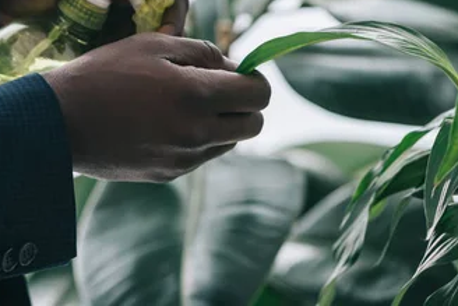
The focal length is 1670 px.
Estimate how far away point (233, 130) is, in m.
1.151
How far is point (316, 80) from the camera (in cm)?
150.5
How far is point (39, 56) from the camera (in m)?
1.241
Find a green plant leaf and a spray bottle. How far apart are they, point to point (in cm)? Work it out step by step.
Green plant leaf: pixel (353, 32), depth ≈ 108.3 cm
Spray bottle: pixel (84, 18), depth ≈ 120.1 cm
Gap in the image plane ≈ 17.6 cm
Depth gap = 120.1 − 108.3 = 11.8 cm
Distance = √(gap in the image plane² + depth gap²) = √(17.6² + 11.8²) = 21.2 cm
